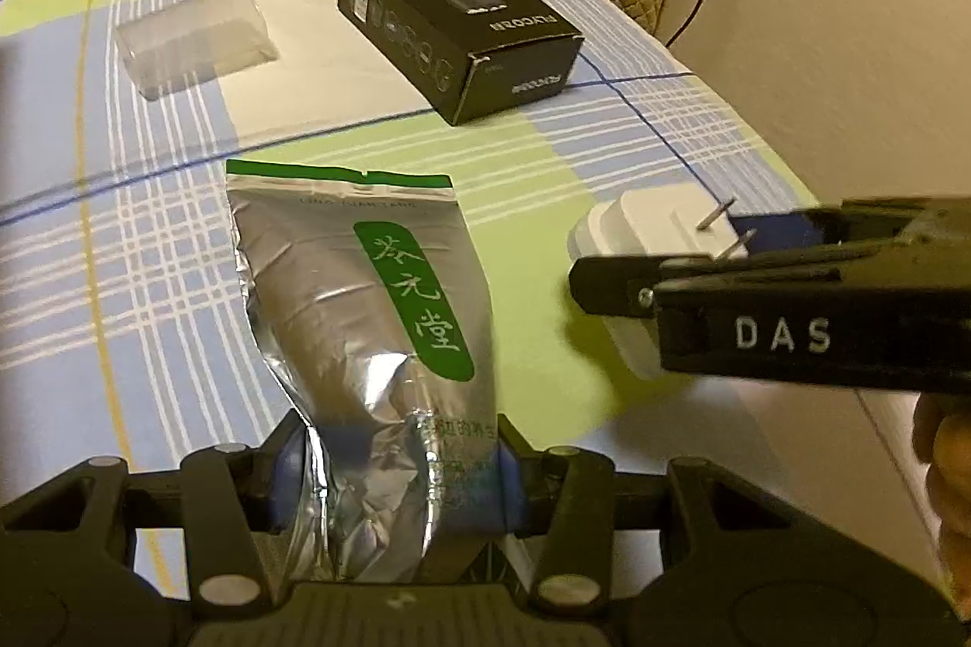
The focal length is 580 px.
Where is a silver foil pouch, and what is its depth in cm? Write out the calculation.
Position in the image: (361, 273)
Endpoints: (276, 377), (491, 349)
Span in the image = sqrt((491 - 276)^2 + (377 - 349)^2) = 217 px
Real span ≈ 5.4 cm
Depth = focal length * real span / span in the image = 580 * 5.4 / 217 = 14.4 cm
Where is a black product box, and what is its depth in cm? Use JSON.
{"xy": [456, 25], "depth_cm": 25.9}
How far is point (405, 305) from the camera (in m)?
0.143
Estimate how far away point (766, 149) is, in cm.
31.8
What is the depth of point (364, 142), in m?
0.267
